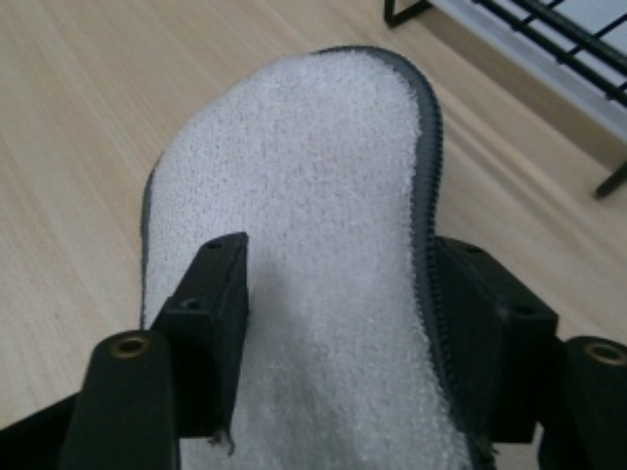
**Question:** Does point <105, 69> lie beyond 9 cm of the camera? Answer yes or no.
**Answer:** yes

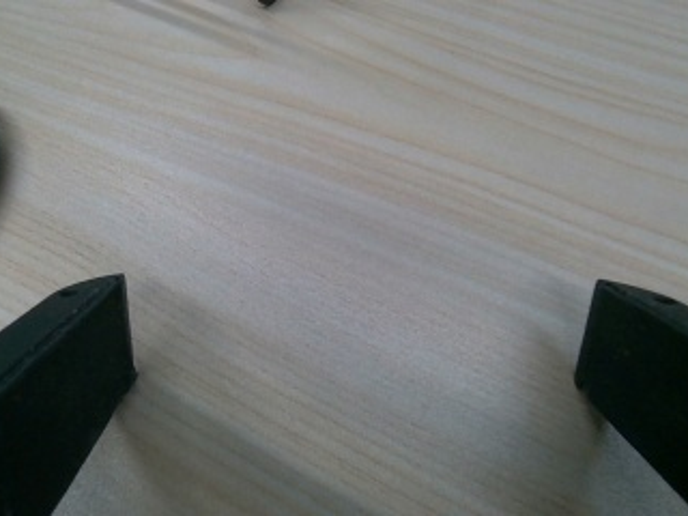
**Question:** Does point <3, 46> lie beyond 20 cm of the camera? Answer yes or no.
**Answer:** no

